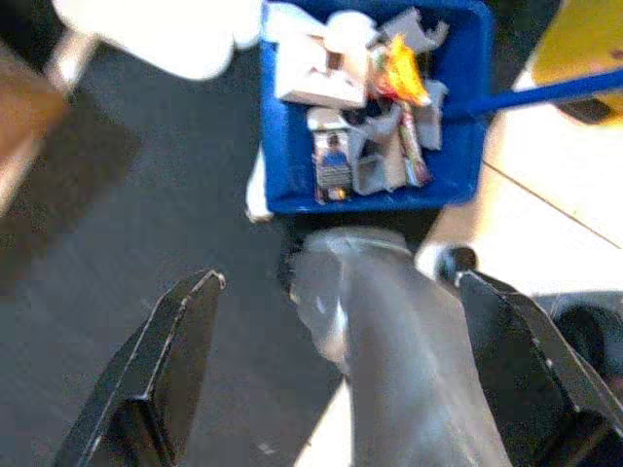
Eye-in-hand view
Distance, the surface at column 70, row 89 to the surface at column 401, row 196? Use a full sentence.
A string stretched from the surface at column 70, row 89 to the surface at column 401, row 196 would measure 21.0 inches.
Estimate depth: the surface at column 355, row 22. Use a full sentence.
From where the picture was taken, the surface at column 355, row 22 is about 20.0 inches away.
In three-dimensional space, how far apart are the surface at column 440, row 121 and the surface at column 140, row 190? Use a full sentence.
The 3D distance between the surface at column 440, row 121 and the surface at column 140, row 190 comes to 18.8 inches.
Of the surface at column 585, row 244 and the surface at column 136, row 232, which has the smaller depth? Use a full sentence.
Measured from the camera, the closer of the surface at column 585, row 244 and the surface at column 136, row 232 is the surface at column 136, row 232.
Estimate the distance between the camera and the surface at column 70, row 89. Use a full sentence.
From where the picture was taken, the surface at column 70, row 89 is about 23.9 inches away.
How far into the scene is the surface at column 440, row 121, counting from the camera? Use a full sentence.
The surface at column 440, row 121 appears at a camera distance of 22.5 inches.
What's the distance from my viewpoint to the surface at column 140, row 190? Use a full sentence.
The picture puts the surface at column 140, row 190 at a depth of 24.9 inches.
